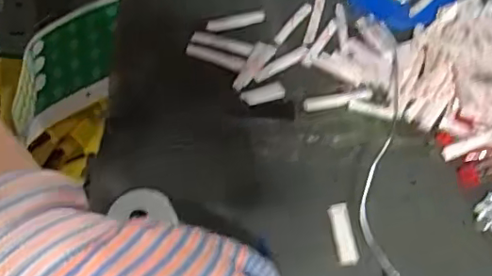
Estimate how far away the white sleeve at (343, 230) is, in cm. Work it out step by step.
Edge pixels: (335, 204), (350, 266)
Physical size ~ 2.8 cm
Size in the image = sqrt((350 - 335)**2 + (266 - 204)**2) = 64 px
Focal length ~ 580 px
Distance from the camera = focal length * physical size / size in the image = 580 * 2.8 / 64 = 25.4 cm
